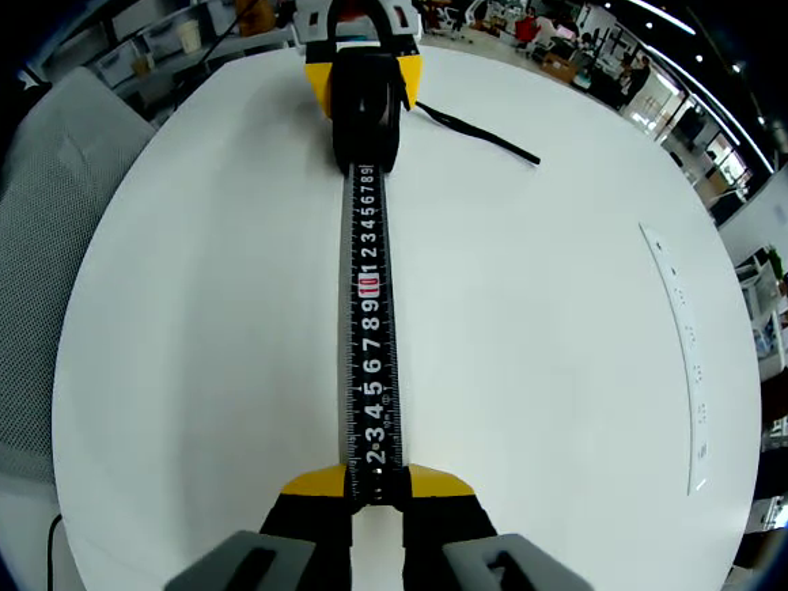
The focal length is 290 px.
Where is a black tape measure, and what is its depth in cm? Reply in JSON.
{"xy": [374, 444], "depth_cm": 11.4}
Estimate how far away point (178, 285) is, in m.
0.145
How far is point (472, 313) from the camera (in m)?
0.151
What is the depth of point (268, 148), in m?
0.187
